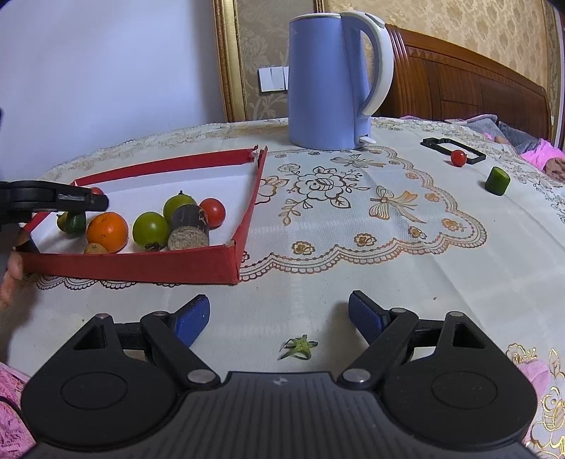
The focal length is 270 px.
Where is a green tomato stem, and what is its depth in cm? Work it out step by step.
Position in the image: (299, 347)
Opposite edges: (282, 346), (314, 347)
Span in the image = sqrt((314 - 282)^2 + (347 - 346)^2) = 32 px
Actual span: about 1.7 cm
Distance from the camera = focal length * actual span / span in the image = 270 * 1.7 / 32 = 14.3 cm
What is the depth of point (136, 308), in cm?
16.6
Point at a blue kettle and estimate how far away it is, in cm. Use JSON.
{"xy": [331, 78], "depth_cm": 33.5}
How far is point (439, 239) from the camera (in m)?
0.202
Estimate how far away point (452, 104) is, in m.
0.890
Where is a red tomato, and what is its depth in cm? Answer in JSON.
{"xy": [458, 157], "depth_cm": 32.6}
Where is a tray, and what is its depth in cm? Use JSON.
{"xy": [141, 270], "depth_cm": 17.3}
